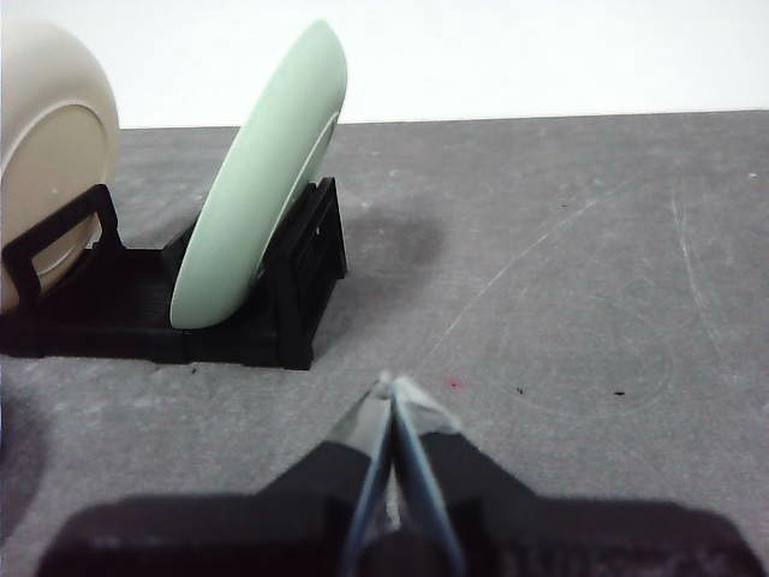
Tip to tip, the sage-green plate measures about 0.18 m.
